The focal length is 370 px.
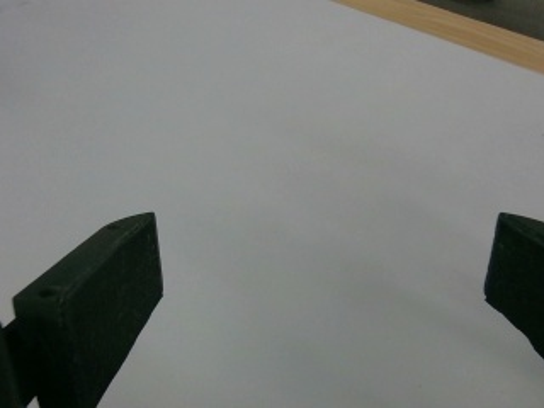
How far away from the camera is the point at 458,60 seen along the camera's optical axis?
298 mm

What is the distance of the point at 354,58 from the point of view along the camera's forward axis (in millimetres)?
299

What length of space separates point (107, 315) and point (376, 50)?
0.989 ft

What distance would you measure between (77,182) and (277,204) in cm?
12.4

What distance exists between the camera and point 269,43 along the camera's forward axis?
0.310 metres

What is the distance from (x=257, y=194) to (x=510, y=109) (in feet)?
0.667

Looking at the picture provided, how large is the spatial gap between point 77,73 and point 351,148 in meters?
0.216

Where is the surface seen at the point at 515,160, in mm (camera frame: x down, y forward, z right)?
(-29, 240, 165)

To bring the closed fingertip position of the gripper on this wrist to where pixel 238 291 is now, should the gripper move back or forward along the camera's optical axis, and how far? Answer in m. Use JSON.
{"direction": "forward", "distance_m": 0.081}

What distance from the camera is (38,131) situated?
0.841 feet

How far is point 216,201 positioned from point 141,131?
0.260 feet

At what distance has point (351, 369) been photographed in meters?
0.172

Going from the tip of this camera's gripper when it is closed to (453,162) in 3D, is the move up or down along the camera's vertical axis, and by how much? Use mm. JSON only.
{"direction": "up", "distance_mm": 34}

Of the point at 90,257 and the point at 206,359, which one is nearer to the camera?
the point at 90,257

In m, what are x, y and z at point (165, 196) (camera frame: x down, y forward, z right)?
(-0.005, 0.226, -0.063)

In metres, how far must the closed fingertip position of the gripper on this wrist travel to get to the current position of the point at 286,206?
0.110

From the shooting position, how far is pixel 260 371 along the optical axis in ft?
0.564

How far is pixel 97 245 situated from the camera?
7.8cm

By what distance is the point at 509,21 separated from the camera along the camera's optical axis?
1402mm

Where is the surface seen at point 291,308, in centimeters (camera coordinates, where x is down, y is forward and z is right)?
(5.3, 18.8, 1.0)

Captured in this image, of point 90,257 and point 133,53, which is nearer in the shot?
point 90,257

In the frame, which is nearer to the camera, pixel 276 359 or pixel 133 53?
pixel 276 359

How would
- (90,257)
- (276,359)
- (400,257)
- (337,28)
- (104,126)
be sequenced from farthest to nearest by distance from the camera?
(337,28), (104,126), (400,257), (276,359), (90,257)

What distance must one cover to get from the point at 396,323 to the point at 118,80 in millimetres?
257

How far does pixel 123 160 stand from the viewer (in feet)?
0.793

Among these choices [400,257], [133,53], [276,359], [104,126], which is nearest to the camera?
[276,359]

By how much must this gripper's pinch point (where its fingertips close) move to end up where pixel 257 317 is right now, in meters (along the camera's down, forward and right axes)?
(0.050, 0.074, -0.022)
